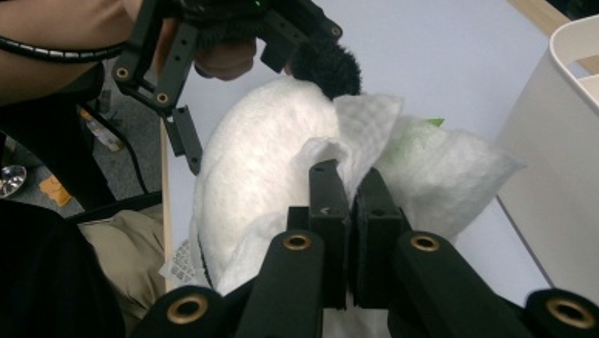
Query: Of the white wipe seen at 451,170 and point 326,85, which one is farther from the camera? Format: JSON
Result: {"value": "point 326,85"}
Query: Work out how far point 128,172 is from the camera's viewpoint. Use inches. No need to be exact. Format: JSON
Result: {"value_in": 48}
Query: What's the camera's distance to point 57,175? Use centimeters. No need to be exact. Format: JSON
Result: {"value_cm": 55}
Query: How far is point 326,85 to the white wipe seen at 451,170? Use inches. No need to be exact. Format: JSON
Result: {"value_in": 3}
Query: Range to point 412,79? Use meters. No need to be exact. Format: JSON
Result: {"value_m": 0.41}
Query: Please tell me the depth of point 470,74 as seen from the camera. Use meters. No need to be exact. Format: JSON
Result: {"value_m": 0.41}
